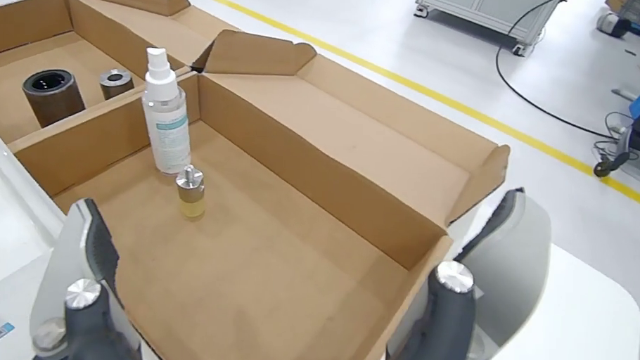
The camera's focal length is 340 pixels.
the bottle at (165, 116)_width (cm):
3.9
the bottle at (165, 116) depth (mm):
316
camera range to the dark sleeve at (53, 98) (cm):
34.5
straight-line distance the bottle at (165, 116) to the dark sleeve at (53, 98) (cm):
13.5
